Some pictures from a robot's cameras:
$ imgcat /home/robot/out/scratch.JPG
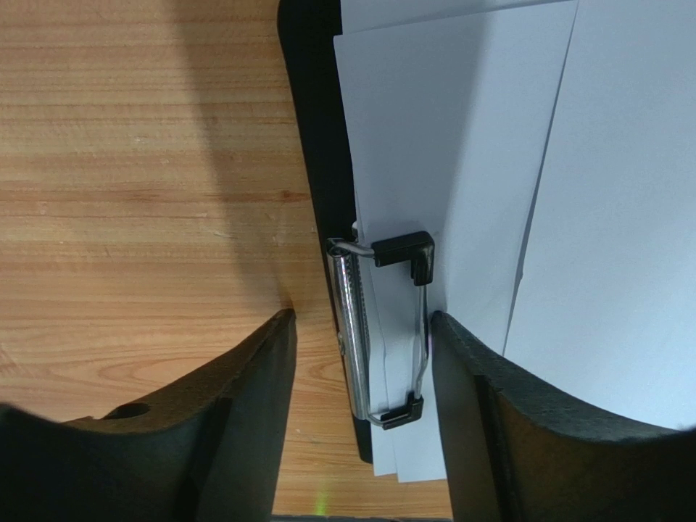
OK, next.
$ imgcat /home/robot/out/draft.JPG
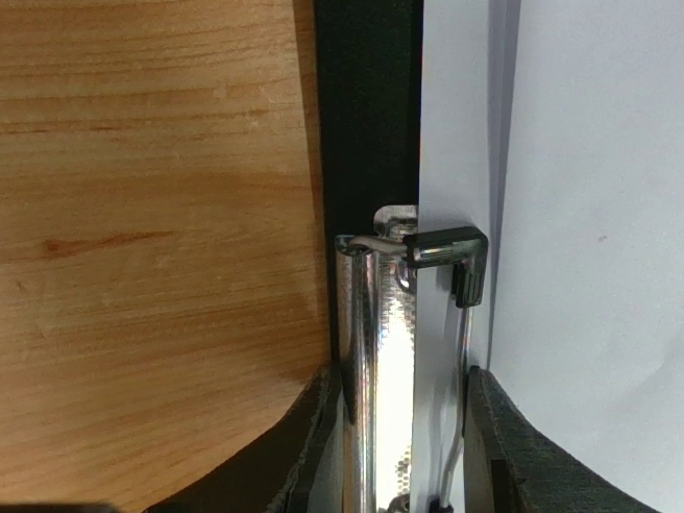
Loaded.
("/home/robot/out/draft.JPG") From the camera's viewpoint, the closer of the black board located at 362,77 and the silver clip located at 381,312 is the black board.
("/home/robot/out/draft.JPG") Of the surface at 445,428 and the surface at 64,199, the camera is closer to the surface at 64,199.
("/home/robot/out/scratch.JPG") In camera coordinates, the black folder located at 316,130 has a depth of 10.6 centimeters.
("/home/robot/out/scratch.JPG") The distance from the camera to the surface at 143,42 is 9.5 centimeters.
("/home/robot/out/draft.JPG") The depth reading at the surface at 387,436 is 15.7 centimeters.
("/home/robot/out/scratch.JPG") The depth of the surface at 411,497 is 26.7 centimeters.
